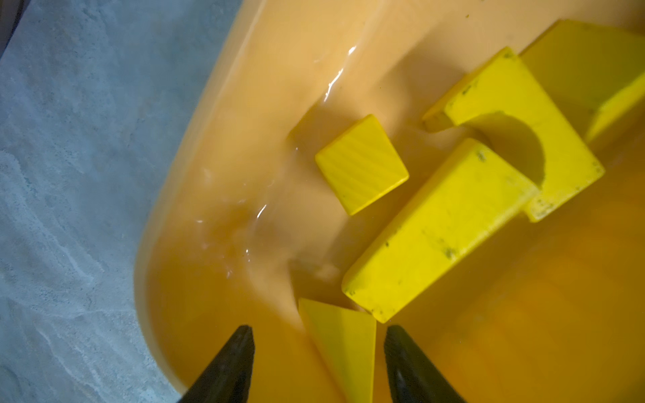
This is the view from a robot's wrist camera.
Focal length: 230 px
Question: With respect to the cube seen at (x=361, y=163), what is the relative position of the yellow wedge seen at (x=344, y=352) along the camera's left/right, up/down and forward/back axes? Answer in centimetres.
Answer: left by 0.5; down by 8.6; forward by 1.9

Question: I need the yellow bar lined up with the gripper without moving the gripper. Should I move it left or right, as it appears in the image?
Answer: left

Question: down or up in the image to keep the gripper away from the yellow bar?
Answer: down

